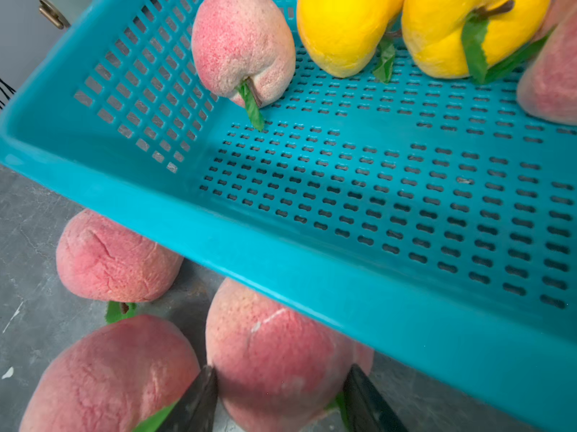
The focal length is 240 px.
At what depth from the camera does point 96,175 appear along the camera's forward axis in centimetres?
8.5

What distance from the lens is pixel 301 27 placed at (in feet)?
0.596

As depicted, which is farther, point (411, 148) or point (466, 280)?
point (411, 148)

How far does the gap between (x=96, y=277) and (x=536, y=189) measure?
251 mm

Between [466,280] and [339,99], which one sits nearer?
[466,280]

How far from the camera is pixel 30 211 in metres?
0.258

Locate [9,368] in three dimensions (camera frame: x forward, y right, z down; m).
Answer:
(0.189, -0.227, 0.115)

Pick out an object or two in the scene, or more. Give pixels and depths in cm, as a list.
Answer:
- pink peach (272, 336): 8.0 cm
- basket (205, 232): 6.5 cm

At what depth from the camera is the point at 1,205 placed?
275mm

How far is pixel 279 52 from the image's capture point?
173 millimetres

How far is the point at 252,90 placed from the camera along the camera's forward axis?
188mm

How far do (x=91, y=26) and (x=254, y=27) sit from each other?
0.099 m

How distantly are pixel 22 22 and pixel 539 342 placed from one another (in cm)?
68.8

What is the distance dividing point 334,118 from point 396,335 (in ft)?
0.588

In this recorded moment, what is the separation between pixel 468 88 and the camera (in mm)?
178

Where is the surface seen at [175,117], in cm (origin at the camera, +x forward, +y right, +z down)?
(19.2, -9.2, -7.4)

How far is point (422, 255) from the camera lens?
14.5cm

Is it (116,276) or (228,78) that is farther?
(228,78)
